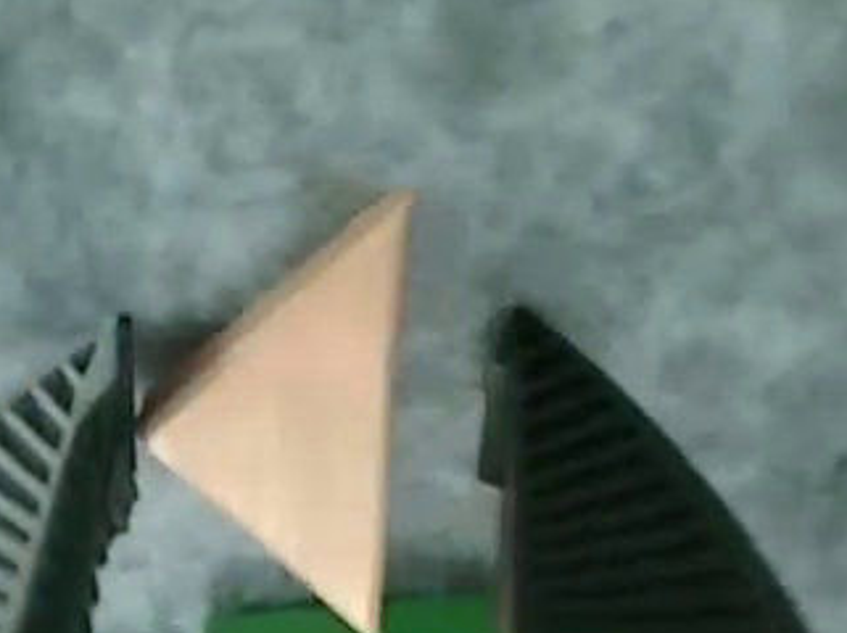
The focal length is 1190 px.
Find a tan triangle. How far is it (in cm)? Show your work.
Pixel: (291, 420)
Endpoints: (148, 396), (387, 415)
Span in the image = sqrt((387 - 148)^2 + (415 - 396)^2) = 240 px
Actual span: about 2.4 cm
Distance = focal length * actual span / span in the image = 1190 * 2.4 / 240 = 11.9 cm
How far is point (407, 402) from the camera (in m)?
0.121
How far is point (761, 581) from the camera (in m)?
0.089
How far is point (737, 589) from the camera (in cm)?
8.9
